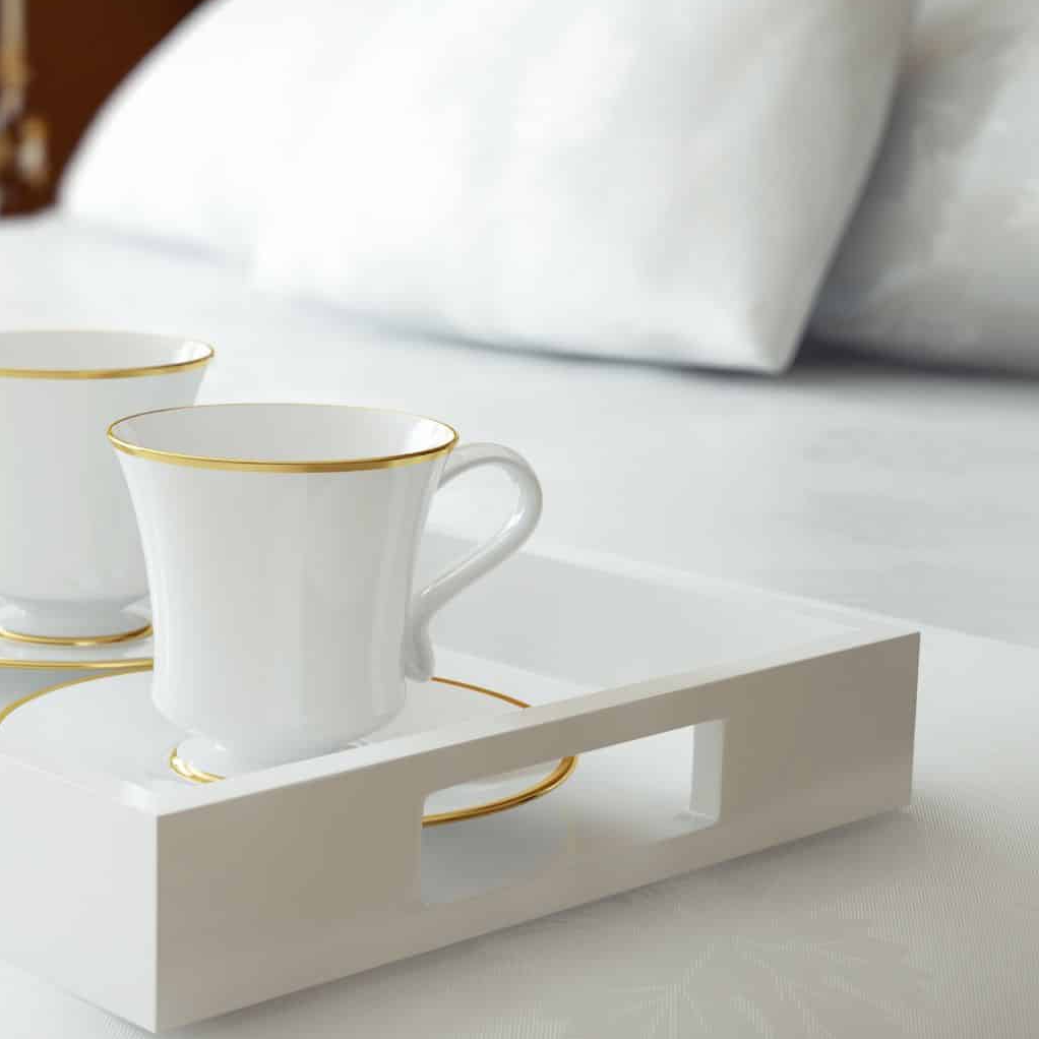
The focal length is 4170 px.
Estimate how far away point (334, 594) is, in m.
1.144
